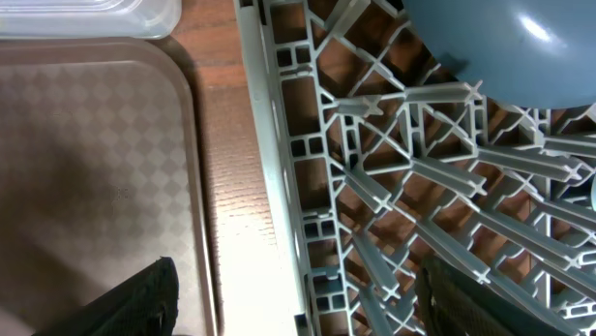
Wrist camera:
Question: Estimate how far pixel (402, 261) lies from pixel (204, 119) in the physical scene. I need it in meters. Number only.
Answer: 0.198

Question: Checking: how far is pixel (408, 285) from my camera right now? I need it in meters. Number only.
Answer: 0.280

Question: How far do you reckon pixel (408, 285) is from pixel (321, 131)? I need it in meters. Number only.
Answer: 0.160

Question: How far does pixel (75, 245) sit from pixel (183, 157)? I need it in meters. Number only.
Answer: 0.121

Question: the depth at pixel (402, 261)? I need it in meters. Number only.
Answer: 0.260

